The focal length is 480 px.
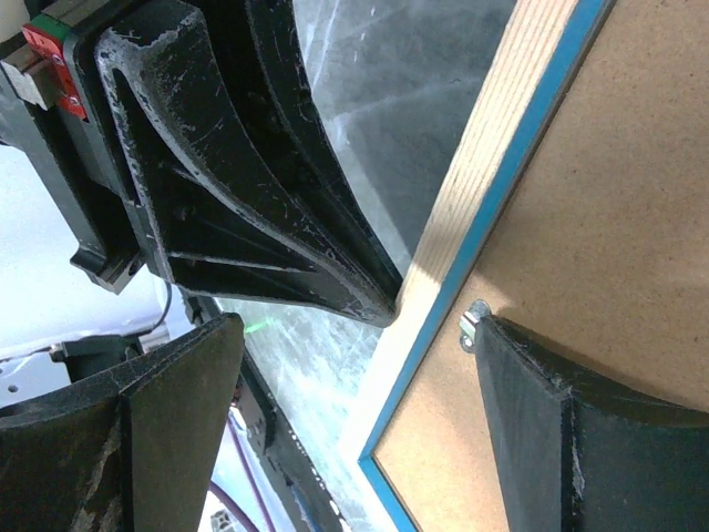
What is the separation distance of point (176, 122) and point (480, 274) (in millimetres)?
94

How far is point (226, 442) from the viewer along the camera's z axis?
581mm

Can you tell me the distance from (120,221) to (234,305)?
0.292 meters

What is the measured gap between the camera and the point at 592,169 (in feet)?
0.353

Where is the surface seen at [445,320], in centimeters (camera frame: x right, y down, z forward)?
(3.2, 1.9, 16.7)

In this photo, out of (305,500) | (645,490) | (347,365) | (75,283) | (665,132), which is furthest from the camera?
(75,283)

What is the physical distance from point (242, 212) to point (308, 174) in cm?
2.9

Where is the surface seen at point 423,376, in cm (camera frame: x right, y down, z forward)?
(2.8, 4.4, 19.0)

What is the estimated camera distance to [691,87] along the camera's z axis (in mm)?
87

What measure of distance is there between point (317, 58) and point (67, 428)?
188 mm

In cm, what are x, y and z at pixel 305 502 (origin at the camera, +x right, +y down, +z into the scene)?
(-4.1, 19.7, 40.1)

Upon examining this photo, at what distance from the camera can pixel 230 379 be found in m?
0.140

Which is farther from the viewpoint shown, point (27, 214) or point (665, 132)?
point (27, 214)

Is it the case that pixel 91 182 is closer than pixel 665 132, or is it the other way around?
pixel 665 132

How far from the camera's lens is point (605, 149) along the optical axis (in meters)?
0.104

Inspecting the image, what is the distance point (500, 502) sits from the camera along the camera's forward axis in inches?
6.75

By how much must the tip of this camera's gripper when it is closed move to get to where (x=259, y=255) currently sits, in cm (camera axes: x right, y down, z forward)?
(-3.2, -2.1, 0.9)

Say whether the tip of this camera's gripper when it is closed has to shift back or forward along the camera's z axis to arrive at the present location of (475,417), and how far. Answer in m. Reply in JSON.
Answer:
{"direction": "forward", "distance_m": 0.022}

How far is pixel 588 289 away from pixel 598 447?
6.1 cm

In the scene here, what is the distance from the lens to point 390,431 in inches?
8.92

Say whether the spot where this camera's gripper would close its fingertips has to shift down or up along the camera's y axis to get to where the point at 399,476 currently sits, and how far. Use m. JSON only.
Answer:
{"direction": "down", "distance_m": 0.084}

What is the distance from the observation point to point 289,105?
13.8 centimetres

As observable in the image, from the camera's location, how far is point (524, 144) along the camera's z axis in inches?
4.59

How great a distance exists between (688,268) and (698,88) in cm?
3.6

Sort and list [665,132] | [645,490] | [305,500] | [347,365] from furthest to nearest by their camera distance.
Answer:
1. [305,500]
2. [347,365]
3. [665,132]
4. [645,490]

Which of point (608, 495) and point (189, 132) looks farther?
point (189, 132)

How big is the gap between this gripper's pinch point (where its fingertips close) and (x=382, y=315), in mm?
26
